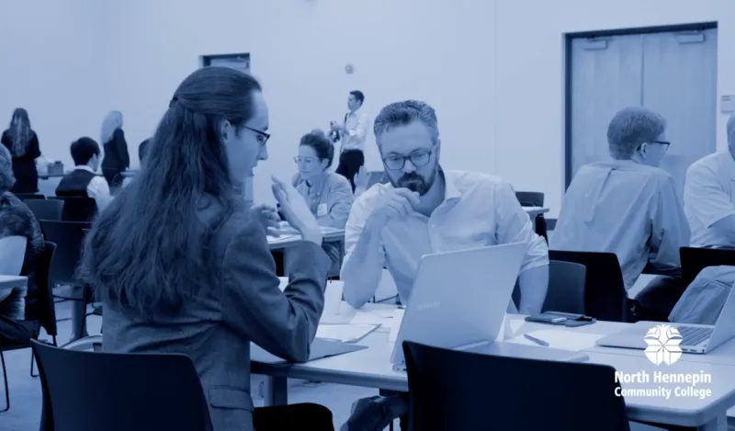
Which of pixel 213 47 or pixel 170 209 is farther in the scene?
pixel 213 47

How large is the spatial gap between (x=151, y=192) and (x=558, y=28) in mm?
8039

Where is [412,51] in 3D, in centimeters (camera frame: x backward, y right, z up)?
(-1034, 49, 178)

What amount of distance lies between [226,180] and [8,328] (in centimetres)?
220

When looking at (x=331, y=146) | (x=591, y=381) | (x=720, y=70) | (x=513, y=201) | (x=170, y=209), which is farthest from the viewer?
(x=720, y=70)

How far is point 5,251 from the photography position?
3.72 meters

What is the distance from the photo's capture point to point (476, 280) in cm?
206

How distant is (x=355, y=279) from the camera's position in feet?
9.34

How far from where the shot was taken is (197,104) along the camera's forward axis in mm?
1971

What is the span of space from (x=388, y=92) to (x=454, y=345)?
855 centimetres

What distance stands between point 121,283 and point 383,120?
47.8 inches

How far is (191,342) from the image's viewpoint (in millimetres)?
1915

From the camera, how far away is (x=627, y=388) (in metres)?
1.82

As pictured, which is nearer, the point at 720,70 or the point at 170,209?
the point at 170,209

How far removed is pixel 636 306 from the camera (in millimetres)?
3984

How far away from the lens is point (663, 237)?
159 inches

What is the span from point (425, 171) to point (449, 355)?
1229mm

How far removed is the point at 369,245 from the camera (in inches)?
113

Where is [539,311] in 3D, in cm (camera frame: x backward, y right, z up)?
(-308, 56, -31)

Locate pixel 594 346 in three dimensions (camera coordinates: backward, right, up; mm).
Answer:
(-2246, 535, -309)

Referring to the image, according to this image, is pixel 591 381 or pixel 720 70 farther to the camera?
pixel 720 70

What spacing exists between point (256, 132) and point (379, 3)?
28.9 ft

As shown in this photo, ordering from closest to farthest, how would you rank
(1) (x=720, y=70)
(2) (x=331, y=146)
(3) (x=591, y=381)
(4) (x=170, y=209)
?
(3) (x=591, y=381) → (4) (x=170, y=209) → (2) (x=331, y=146) → (1) (x=720, y=70)
